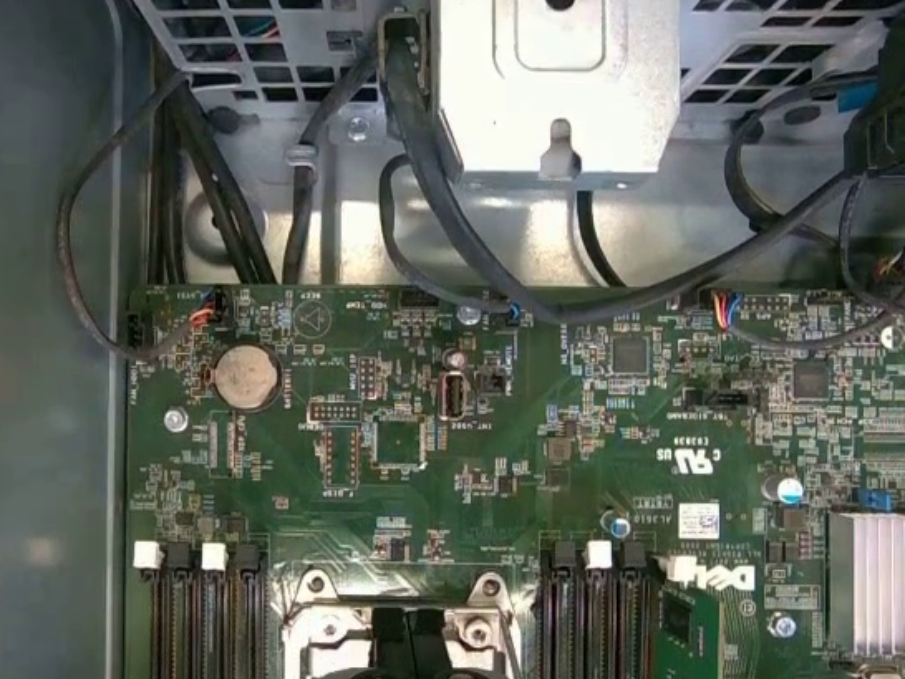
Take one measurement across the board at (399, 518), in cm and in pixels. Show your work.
True size: about 22.5 cm
Endpoints: (127, 511), (827, 530)
Apparent size = sqrt((827 - 127)^2 + (530 - 511)^2) = 700 px
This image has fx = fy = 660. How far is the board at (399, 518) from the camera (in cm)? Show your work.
Depth = focal length * true size / apparent size = 660 * 22.5 / 700 = 21.2 cm
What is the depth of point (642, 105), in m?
0.130
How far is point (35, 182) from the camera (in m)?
0.162
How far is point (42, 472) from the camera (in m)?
0.167
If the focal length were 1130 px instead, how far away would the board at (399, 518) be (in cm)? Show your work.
Depth = focal length * true size / apparent size = 1130 * 22.5 / 700 = 36.3 cm
